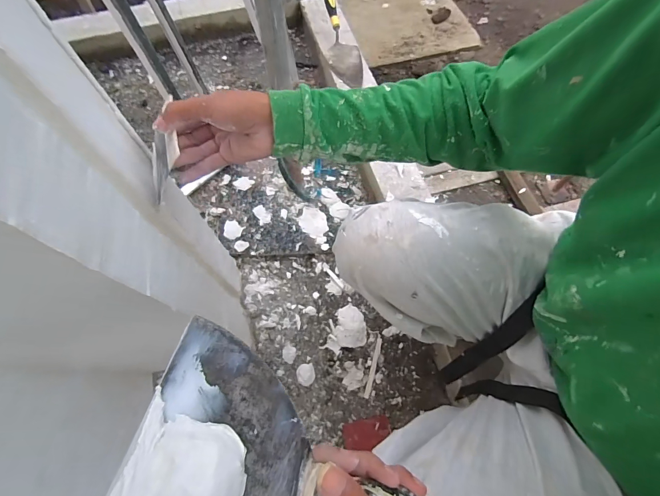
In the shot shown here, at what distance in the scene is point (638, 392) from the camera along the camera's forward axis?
252mm

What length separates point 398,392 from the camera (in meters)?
0.758

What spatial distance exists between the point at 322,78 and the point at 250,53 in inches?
10.70

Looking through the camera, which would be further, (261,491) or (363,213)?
(363,213)

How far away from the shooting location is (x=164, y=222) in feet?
1.341

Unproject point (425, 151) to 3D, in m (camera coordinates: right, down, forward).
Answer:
(0.107, -0.109, 0.366)

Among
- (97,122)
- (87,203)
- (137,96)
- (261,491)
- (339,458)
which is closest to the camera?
(261,491)

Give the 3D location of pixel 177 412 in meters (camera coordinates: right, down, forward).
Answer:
(-0.081, 0.088, 0.175)

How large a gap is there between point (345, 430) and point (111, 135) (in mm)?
731

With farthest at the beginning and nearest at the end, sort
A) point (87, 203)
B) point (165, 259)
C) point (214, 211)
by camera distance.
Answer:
point (214, 211), point (165, 259), point (87, 203)

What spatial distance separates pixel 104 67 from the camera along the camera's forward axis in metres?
1.059

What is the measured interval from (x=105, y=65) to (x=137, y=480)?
4.327 feet

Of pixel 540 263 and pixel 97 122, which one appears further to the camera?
pixel 540 263

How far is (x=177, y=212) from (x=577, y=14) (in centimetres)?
47.4

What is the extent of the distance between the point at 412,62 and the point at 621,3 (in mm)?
1791

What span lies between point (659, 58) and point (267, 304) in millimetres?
735

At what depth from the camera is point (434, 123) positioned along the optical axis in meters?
0.348

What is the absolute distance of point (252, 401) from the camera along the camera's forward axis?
198mm

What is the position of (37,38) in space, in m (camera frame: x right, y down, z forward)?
(-0.222, -0.158, 0.247)

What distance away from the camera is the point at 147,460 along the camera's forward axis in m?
0.152

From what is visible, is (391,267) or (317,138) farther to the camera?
(317,138)

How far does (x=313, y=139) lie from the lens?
0.332 meters

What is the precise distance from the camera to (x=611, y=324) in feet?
0.860
